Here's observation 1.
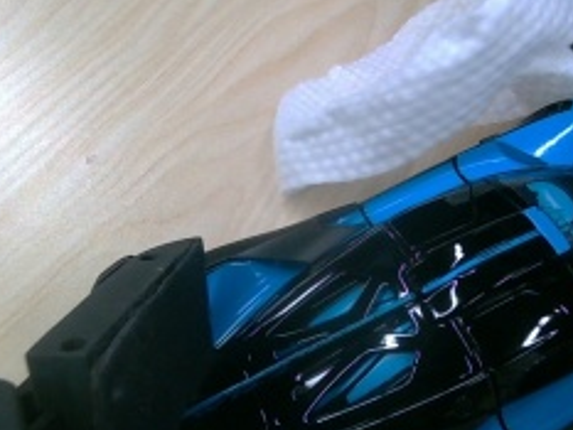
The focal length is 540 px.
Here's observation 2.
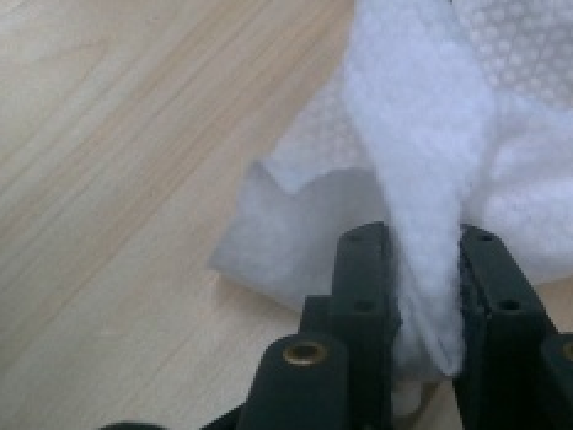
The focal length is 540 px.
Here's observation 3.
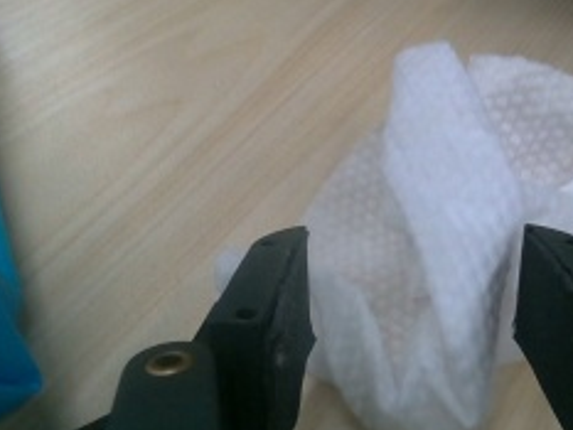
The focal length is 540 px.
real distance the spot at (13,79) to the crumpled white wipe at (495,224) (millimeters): 168
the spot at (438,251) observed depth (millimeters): 86
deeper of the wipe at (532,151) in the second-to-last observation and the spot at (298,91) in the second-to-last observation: spot at (298,91) in the second-to-last observation
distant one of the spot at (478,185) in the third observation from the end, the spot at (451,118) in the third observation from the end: spot at (451,118) in the third observation from the end
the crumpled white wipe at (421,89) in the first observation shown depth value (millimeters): 131
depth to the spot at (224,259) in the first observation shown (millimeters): 110
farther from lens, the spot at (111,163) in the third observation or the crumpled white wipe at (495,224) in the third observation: spot at (111,163) in the third observation
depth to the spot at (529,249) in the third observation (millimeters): 81
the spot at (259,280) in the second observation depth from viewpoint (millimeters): 99
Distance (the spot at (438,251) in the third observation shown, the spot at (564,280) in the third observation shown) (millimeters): 21
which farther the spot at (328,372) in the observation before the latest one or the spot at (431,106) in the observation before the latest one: spot at (431,106) in the observation before the latest one
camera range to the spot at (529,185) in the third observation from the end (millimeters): 112
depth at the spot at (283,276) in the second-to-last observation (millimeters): 98
